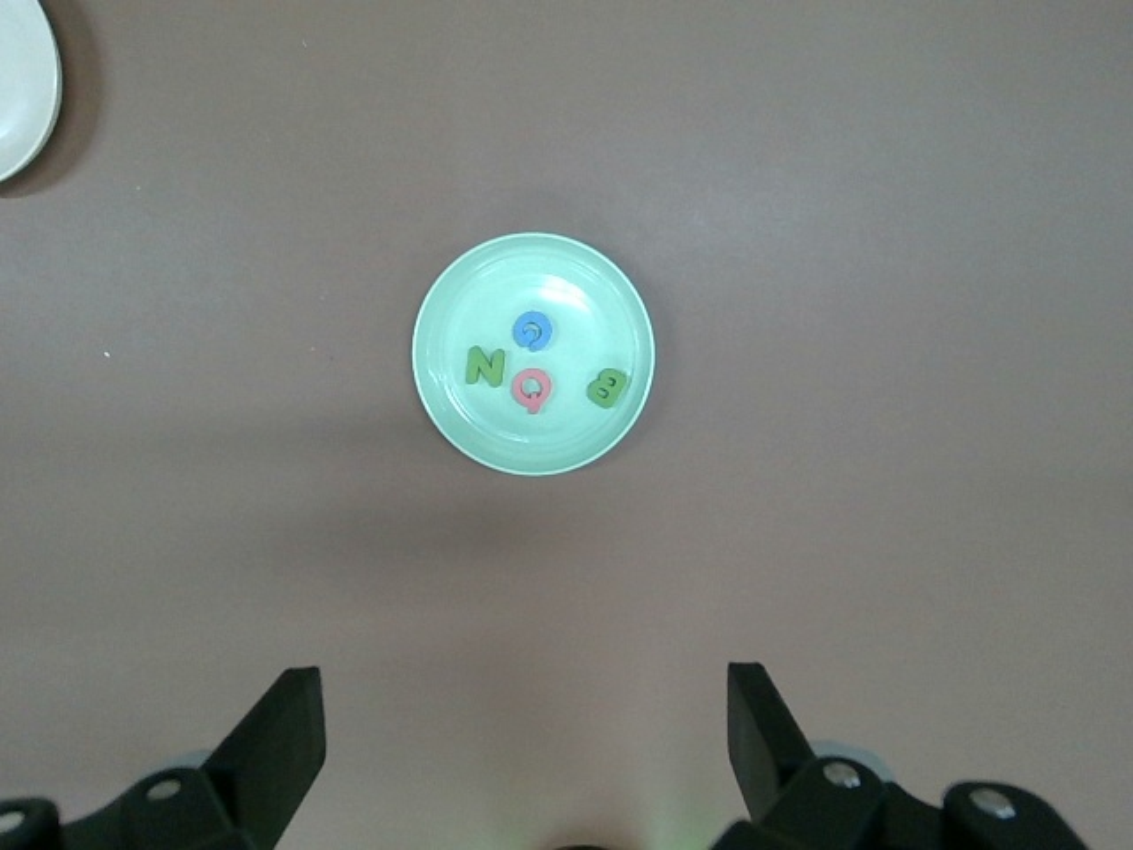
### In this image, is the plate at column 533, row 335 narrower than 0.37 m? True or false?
True

